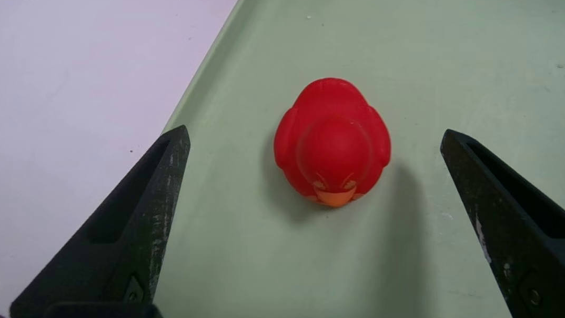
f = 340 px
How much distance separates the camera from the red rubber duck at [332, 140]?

4.3 inches

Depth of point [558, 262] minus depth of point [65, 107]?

-4.3 inches

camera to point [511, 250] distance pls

3.3 inches

